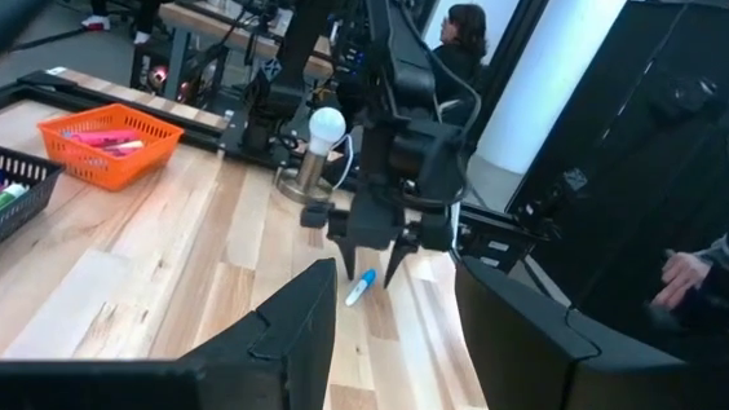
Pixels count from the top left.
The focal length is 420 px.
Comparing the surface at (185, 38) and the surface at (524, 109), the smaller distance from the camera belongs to the surface at (185, 38).
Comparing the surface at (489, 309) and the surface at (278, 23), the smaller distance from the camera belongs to the surface at (489, 309).
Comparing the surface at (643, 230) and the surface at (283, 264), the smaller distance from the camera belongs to the surface at (283, 264).
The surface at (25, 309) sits 0.35 m from the camera.
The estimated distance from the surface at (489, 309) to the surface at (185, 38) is 2.09 m.
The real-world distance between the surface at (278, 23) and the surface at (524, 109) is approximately 2.28 m.
